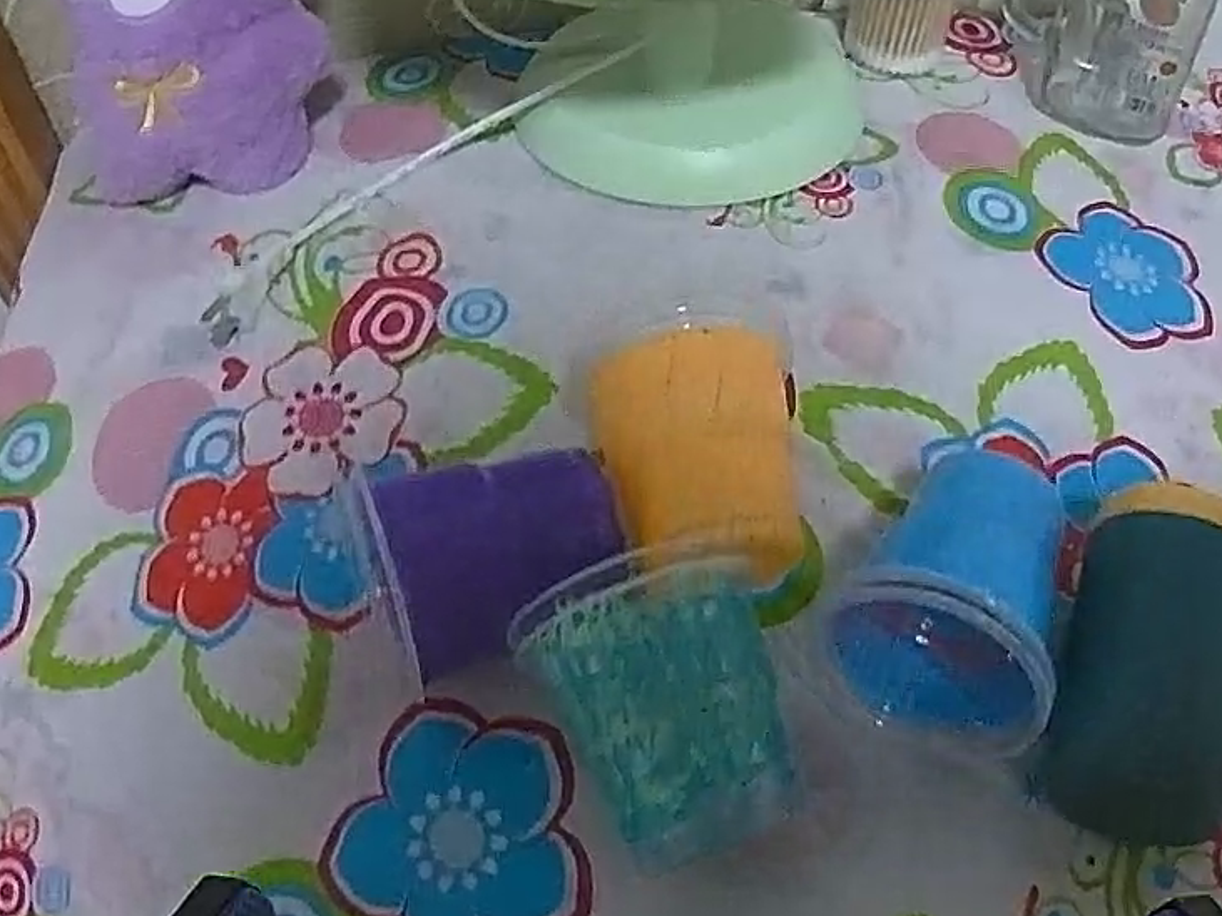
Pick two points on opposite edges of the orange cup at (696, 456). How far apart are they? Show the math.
True size ≈ 6.3 cm
Edge pixels: (601, 467), (793, 446)
Size in pixels = √((793 − 601)² + (467 − 446)²) = 193 px
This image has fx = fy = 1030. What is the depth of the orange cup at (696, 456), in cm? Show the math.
Distance = focal length × true size / size in pixels = 1030 × 6.3 / 193 = 33.6 cm
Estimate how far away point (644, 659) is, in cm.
27.5
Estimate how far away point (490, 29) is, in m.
0.474
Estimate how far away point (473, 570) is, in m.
0.286
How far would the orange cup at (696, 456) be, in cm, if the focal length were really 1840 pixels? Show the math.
Distance = focal length × true size / size in pixels = 1840 × 6.3 / 193 = 60.1 cm
